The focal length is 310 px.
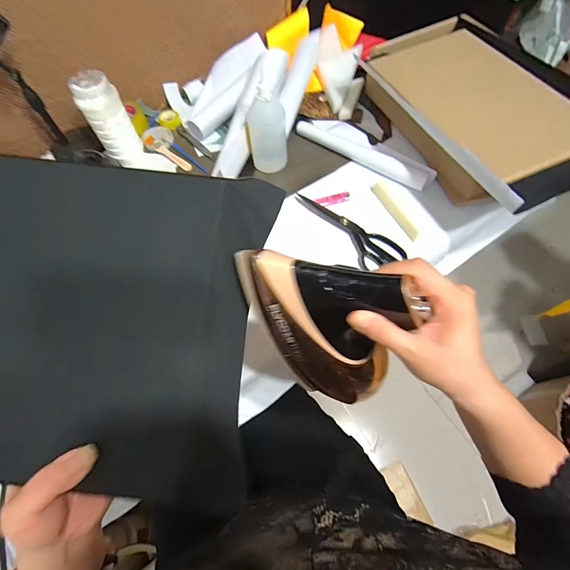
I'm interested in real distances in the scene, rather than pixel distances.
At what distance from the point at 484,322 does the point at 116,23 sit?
153.0 cm

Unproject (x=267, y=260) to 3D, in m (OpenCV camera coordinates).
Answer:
(-0.014, -0.019, 0.248)

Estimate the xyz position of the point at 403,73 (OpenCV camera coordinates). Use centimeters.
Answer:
(25.5, -45.3, 67.3)

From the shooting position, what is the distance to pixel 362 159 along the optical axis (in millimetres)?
700

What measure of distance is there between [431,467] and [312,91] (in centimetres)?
125.2

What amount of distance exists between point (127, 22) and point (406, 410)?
4.596 ft

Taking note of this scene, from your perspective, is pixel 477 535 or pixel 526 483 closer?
pixel 526 483

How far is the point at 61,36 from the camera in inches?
25.47

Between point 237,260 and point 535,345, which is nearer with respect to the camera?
point 237,260

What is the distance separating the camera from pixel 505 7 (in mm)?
945

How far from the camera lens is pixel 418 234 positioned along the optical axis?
23.25 inches

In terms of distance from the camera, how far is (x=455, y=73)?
2.086 feet

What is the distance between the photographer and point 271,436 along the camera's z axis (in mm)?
525

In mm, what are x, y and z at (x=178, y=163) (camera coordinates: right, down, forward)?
(-240, -275, 707)

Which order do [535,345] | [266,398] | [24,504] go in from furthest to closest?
[535,345]
[266,398]
[24,504]

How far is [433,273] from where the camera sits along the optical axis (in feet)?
0.83

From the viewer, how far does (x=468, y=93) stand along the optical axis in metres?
0.63

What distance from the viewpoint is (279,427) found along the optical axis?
533 millimetres

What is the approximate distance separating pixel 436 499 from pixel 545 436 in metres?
1.01

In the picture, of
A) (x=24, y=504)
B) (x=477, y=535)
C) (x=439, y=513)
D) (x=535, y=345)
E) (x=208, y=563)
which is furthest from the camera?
(x=535, y=345)

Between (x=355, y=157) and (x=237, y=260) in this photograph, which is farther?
(x=355, y=157)

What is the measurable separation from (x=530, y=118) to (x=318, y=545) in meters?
0.74

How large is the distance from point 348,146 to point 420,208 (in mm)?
233
